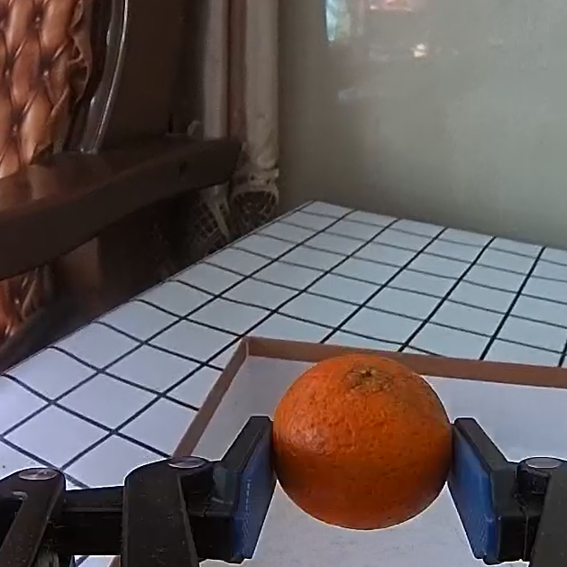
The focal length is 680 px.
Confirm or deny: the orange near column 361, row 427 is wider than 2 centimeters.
yes

